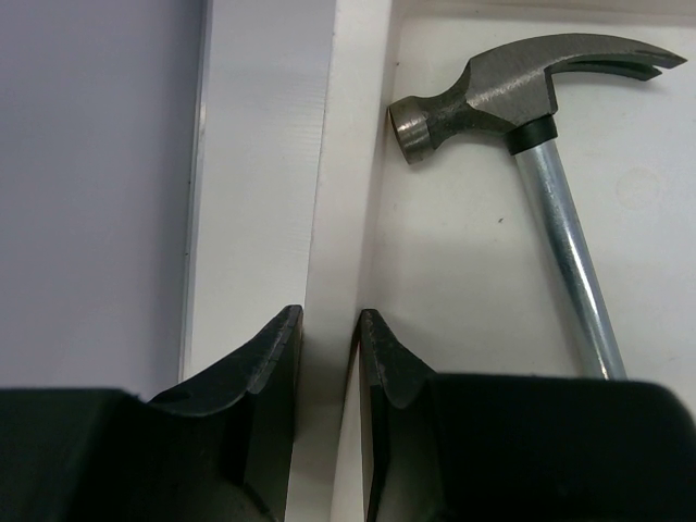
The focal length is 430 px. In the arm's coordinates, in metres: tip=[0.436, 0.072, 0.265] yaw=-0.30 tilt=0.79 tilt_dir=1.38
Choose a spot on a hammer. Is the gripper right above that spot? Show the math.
Hammer: pixel (504, 97)
Going straight down, the gripper lands at: (327, 316)
Error right in the image ≈ 0.053 m
Error up in the image ≈ 0.068 m
Image right, in the arm's axes = (cos(yaw), sin(yaw)) = (cos(-0.30), sin(-0.30)) = (0.955, -0.296)
Image up, in the arm's axes = (-sin(yaw), cos(yaw)) = (0.296, 0.955)
Move = error right * image right + error up * image up = 0.053 * (0.955, -0.296) + 0.068 * (0.296, 0.955) = (0.071, 0.049) m
New position = tip + move = (0.436, 0.072) + (0.071, 0.049) = (0.507, 0.121) m
Length of the move = sqrt(0.071^2 + 0.049^2) = 0.086 m
Lined up (within 0.02 m)? 0.086 >= 0.02, so no
